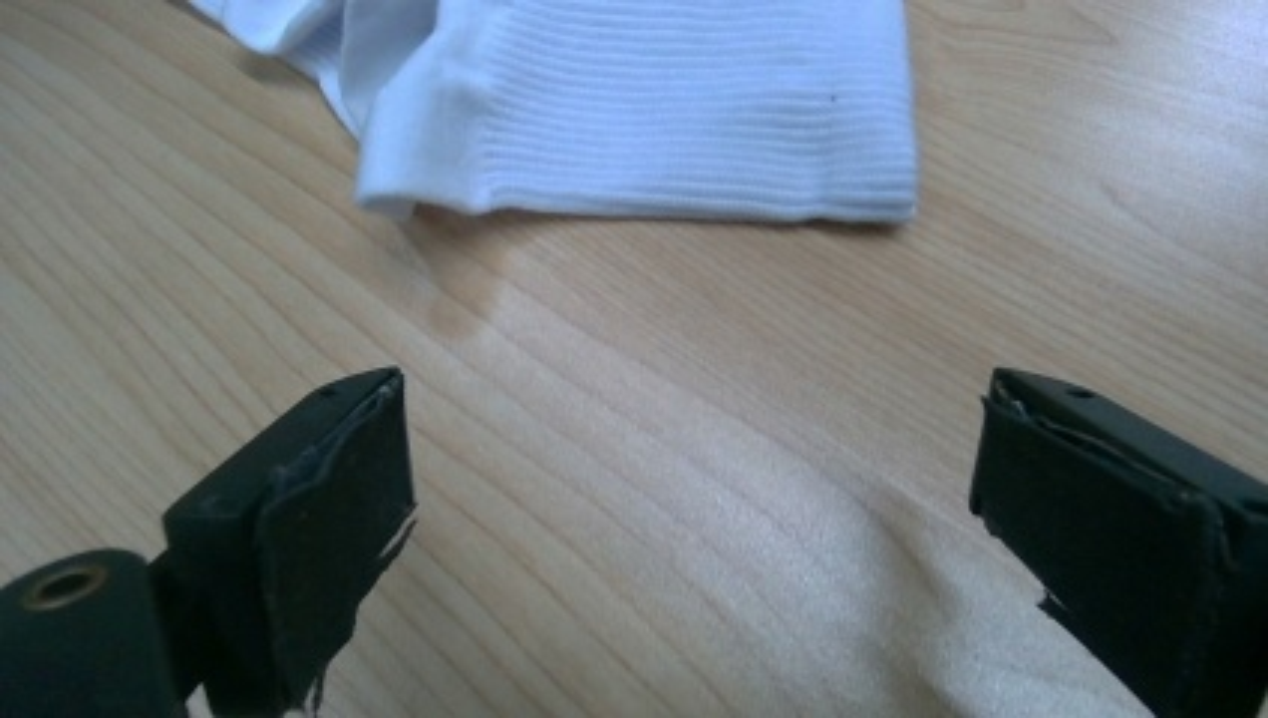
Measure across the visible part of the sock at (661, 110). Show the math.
Actual size ≈ 15.5 cm
Endpoints: (336, 110), (910, 110)
Size in the image = 910 - 336 = 574 px
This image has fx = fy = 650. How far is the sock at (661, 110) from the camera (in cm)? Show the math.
Depth = focal length · actual size / size in the image = 650 · 15.5 / 574 = 17.6 cm
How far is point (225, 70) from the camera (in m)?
0.206
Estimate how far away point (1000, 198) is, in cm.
15.3
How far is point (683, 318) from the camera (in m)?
0.147
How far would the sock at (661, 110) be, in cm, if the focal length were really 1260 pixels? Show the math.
Depth = focal length · actual size / size in the image = 1260 · 15.5 / 574 = 34.0 cm
